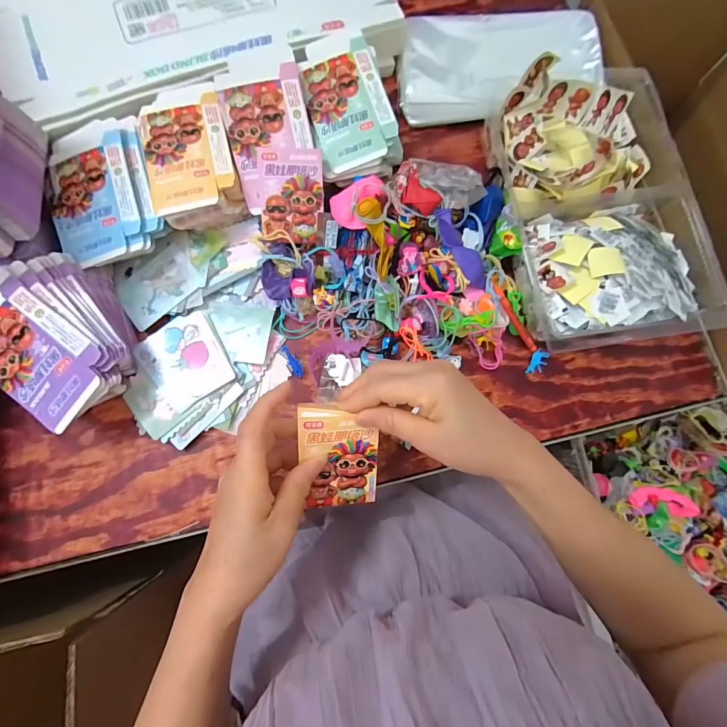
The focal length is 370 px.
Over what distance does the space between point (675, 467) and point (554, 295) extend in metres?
0.483

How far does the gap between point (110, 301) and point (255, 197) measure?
18.7cm

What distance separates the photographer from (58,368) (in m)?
0.337

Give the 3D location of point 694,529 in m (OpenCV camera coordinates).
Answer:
(0.538, 0.271, 0.608)

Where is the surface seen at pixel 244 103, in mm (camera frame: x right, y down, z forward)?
(-121, -264, 380)

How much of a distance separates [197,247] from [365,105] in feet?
0.784

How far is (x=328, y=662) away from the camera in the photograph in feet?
0.757

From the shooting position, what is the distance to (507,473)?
266mm

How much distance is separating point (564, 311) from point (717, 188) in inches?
22.95

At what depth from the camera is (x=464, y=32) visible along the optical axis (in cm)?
48.6

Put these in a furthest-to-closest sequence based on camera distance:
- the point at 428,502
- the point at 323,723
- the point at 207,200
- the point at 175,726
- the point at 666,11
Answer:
the point at 666,11 > the point at 428,502 > the point at 207,200 > the point at 175,726 > the point at 323,723

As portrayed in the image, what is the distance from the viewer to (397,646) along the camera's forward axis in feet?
0.718

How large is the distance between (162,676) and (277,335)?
298mm

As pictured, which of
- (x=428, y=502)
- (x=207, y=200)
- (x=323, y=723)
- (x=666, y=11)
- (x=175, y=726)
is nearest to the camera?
(x=323, y=723)

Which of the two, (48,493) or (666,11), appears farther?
(666,11)

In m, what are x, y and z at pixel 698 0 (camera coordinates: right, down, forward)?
(0.569, -0.615, 0.633)

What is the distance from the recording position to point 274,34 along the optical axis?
1.390 feet

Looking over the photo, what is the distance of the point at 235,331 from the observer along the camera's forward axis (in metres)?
0.406

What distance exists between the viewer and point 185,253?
418 millimetres

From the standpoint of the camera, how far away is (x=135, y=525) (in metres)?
0.371

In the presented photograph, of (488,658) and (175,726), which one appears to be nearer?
(488,658)

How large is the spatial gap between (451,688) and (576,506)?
5.74 inches
